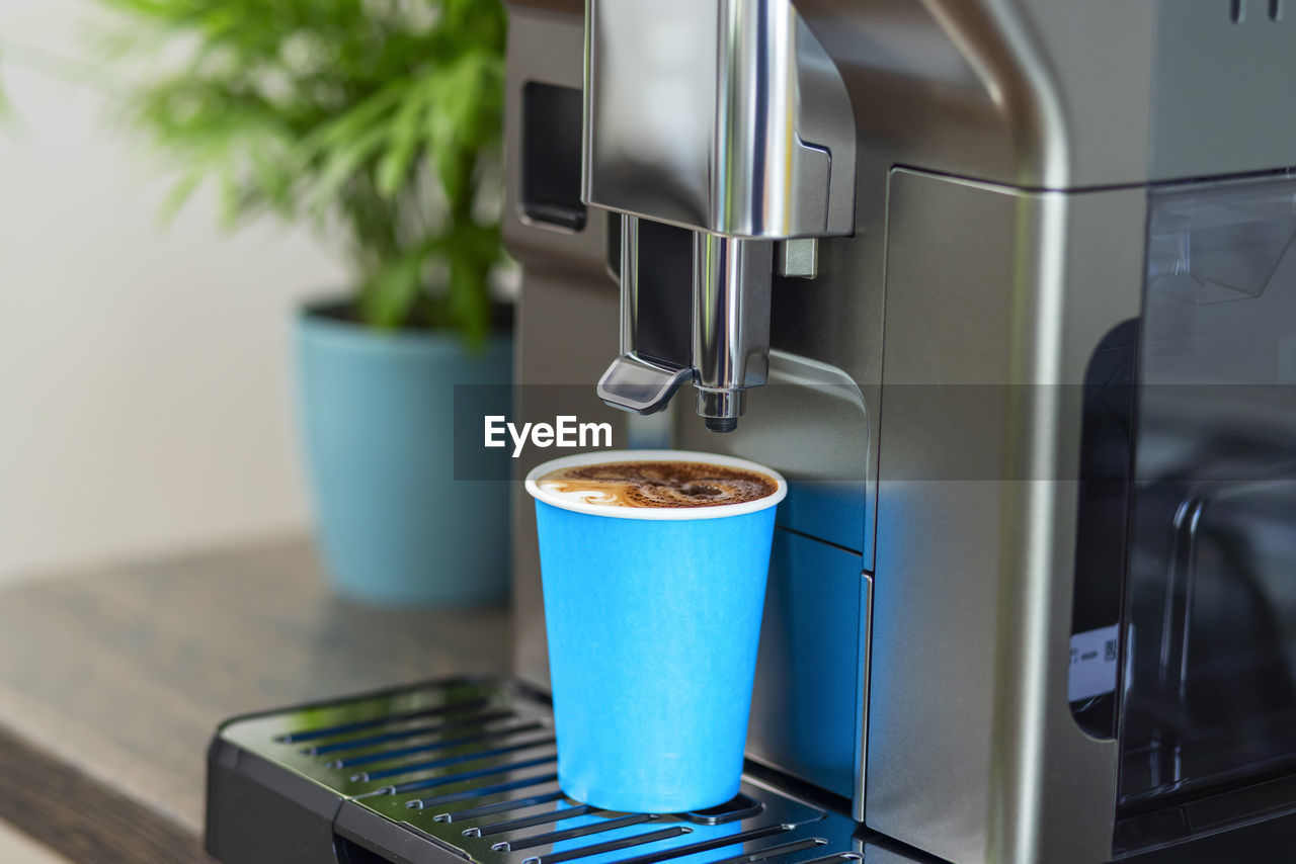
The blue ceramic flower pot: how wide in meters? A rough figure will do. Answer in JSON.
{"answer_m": 0.13}
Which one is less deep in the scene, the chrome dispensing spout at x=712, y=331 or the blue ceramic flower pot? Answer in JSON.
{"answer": "chrome dispensing spout"}
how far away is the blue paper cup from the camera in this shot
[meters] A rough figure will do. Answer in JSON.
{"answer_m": 0.74}
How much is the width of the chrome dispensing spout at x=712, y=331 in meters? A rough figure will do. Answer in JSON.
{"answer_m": 0.05}
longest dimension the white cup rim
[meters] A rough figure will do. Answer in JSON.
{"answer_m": 0.08}
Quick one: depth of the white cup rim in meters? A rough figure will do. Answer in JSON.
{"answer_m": 0.73}
